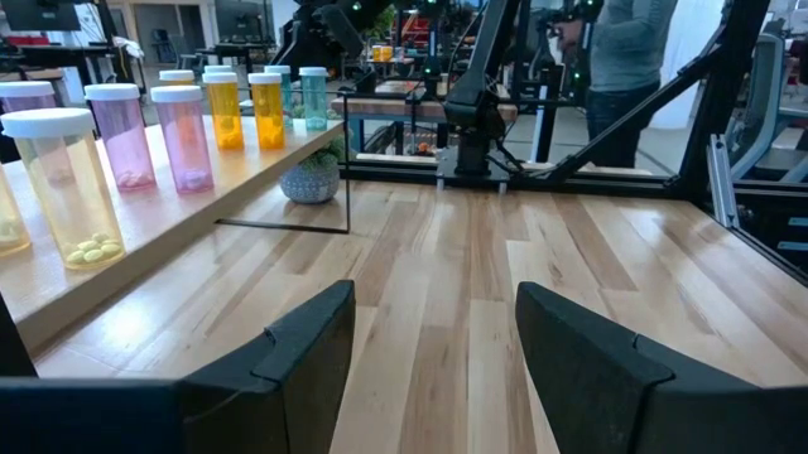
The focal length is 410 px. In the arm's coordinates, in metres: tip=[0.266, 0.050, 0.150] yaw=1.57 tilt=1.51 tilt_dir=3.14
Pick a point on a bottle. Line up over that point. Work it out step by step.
Bottle: at (52, 131)
Going straight down, the gripper lands: below the image
Error right in the image: about -0.147 m
Error up in the image: about 0.065 m
Image right, in the arm's axes = (cos(yaw), sin(yaw)) = (cos(1.57), sin(1.57)) = (0.001, 1.000)
Image up, in the arm's axes = (-sin(yaw), cos(yaw)) = (-1.000, 0.001)
Move = error right * image right + error up * image up = -0.147 * (0.001, 1.000) + 0.065 * (-1.000, 0.001) = (-0.065, -0.147) m
Goal = tip + move = (0.266, 0.050) + (-0.065, -0.147) = (0.201, -0.097) m
Distance to move = sqrt((-0.065)^2 + (-0.147)^2) = 0.161 m
Already lined up (within 0.02 m)? 0.161 >= 0.02, so no
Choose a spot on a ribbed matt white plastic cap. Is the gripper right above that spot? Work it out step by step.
Ribbed matt white plastic cap: at (181, 93)
Going straight down, the gripper lands: below the image
Error right in the image: about -0.142 m
Error up in the image: about 0.156 m
Image right, in the arm's axes = (cos(yaw), sin(yaw)) = (cos(1.57), sin(1.57)) = (0.001, 1.000)
Image up, in the arm's axes = (-sin(yaw), cos(yaw)) = (-1.000, 0.001)
Move = error right * image right + error up * image up = -0.142 * (0.001, 1.000) + 0.156 * (-1.000, 0.001) = (-0.156, -0.142) m
Goal = tip + move = (0.266, 0.050) + (-0.156, -0.142) = (0.110, -0.092) m
Distance to move = sqrt((-0.156)^2 + (-0.142)^2) = 0.211 m
Lined up (within 0.02 m)? 0.211 >= 0.02, so no
